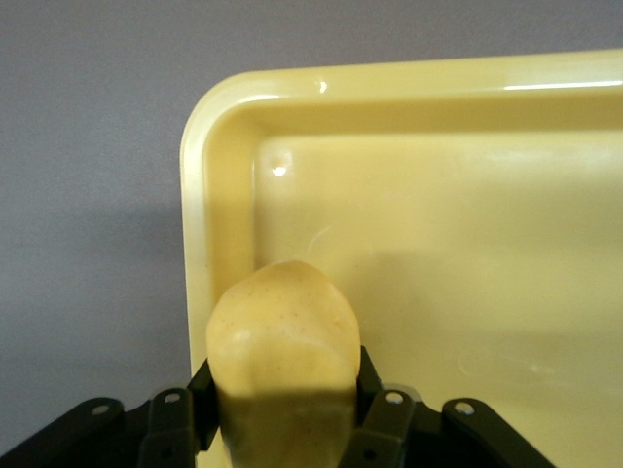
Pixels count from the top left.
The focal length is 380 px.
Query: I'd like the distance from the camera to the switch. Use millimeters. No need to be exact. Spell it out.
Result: Switch not visible
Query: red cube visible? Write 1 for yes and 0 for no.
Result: 0
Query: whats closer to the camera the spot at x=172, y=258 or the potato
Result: The potato
